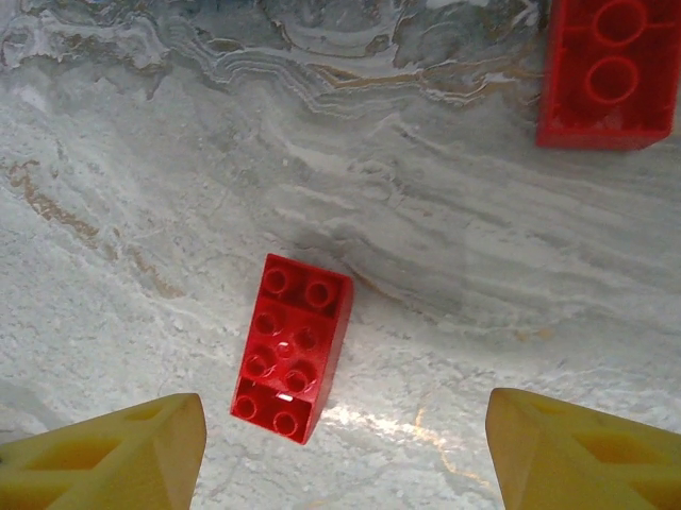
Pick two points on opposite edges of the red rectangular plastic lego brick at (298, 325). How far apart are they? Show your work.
Physical size ≈ 6.1 cm
Edges: (272, 431), (313, 267)
Apparent size = √((313 - 272)² + (431 - 267)²) = 169 px
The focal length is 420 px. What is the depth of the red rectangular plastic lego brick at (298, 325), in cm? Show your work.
Depth = focal length × physical size / apparent size = 420 × 6.1 / 169 = 15.2 cm
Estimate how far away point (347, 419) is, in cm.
16.4
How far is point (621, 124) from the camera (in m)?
0.118
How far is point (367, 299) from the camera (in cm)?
16.0
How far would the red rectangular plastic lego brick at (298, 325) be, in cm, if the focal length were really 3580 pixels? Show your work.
Depth = focal length × physical size / apparent size = 3580 × 6.1 / 169 = 129.2 cm
